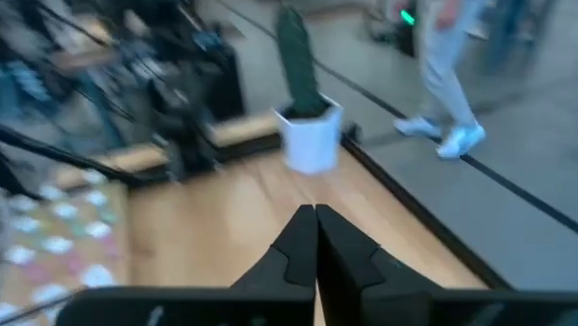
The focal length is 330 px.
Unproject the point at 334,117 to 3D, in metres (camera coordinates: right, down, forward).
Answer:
(0.099, -0.098, 0.714)

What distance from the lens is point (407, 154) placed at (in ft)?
7.10

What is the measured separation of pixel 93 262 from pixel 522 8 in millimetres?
3876

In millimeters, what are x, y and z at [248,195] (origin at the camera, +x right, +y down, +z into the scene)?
(-90, 72, 711)

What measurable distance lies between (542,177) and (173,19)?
2.14 metres

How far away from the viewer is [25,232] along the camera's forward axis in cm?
53.8

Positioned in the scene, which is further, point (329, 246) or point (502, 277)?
point (502, 277)

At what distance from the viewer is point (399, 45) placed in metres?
3.91

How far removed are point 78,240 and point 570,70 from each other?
3887mm

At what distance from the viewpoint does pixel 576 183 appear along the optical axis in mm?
1816

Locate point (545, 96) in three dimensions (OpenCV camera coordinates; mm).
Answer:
(2051, -530, 2641)

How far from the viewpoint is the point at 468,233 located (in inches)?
63.07

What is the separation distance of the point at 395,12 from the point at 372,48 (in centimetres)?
77.3

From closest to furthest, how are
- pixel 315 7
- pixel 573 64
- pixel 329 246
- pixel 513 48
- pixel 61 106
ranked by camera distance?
pixel 329 246
pixel 61 106
pixel 573 64
pixel 513 48
pixel 315 7

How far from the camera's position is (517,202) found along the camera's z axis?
5.717 feet

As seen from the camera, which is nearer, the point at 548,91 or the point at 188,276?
the point at 188,276

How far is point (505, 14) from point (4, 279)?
12.699ft

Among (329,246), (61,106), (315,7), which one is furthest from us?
(315,7)

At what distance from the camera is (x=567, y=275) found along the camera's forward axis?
1391 millimetres

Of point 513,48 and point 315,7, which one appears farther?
point 315,7

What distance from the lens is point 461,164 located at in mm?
2033

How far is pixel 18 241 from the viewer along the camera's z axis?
564 mm

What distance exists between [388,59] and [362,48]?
0.48 m
